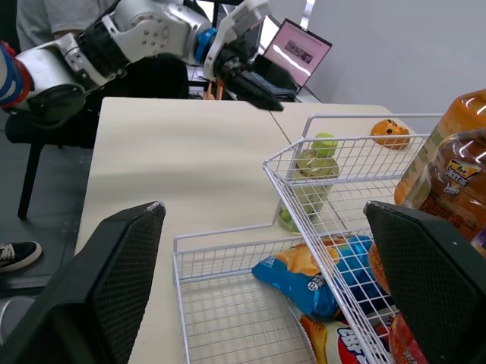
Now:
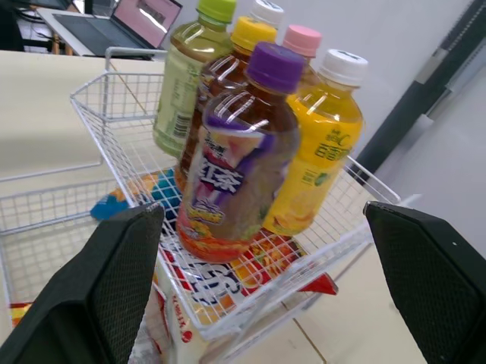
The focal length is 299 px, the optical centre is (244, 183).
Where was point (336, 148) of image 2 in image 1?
out of view
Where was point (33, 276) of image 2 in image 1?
[201, 336]
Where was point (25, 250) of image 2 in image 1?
[196, 303]
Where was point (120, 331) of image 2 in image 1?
on the gripper
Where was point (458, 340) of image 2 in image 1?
on the gripper
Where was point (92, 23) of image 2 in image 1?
hidden
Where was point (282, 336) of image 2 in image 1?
out of view
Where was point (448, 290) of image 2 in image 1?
on the gripper
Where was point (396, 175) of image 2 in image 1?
out of view
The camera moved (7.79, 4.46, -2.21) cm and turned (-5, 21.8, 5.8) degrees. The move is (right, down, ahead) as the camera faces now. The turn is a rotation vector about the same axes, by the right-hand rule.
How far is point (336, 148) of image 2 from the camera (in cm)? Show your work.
Match in image 1: out of view, so can't triangulate
Depth ≈ 20.1 cm
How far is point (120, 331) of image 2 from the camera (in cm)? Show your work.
Match in image 1: it moves with the camera, so can't triangulate
Depth ≈ 6.8 cm
